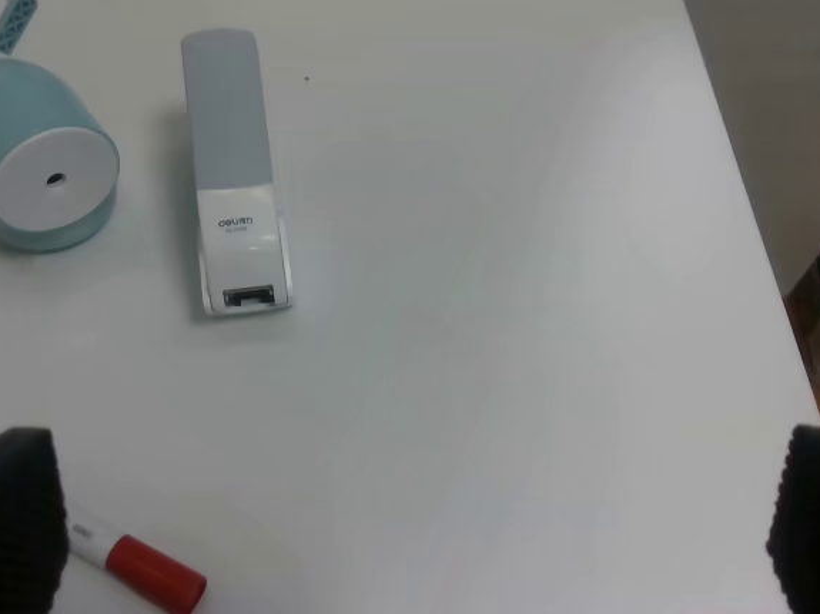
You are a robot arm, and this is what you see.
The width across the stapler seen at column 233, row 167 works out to 3.5 cm.
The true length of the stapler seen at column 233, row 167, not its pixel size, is 14.2 cm.
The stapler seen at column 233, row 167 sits 40.1 cm from the camera.
